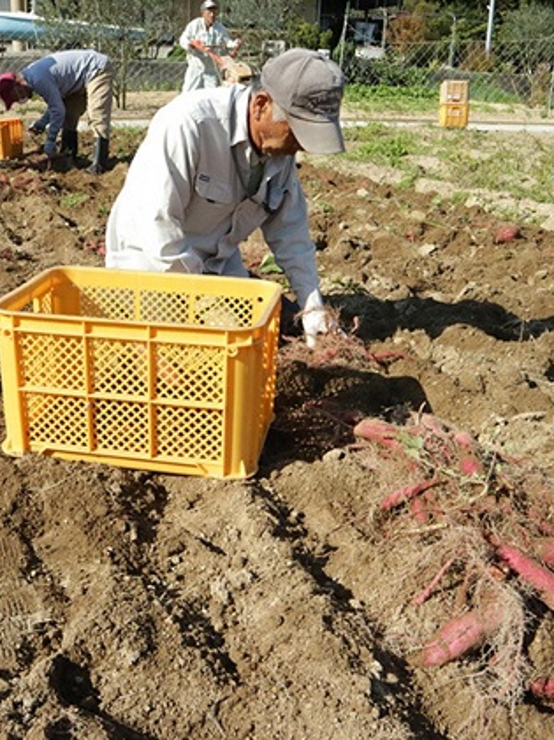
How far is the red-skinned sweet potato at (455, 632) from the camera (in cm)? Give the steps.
Edges: (419, 657), (500, 613)
Real size ≈ 25.6 cm
Apparent size = sqrt((500 - 419)^2 + (657 - 613)^2) = 92 px
Focal length ≈ 880 px
Distance from the camera = focal length * real size / apparent size = 880 * 25.6 / 92 = 244.9 cm
